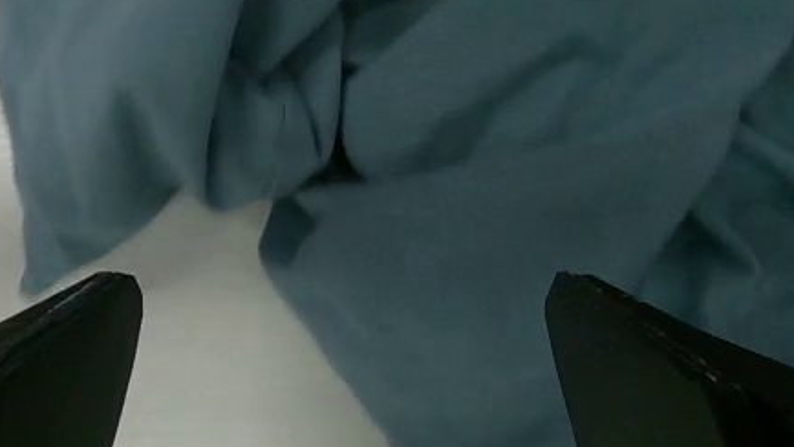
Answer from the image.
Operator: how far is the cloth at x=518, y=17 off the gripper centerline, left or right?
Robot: 1.8 inches right
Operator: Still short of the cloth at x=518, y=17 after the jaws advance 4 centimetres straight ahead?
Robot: yep
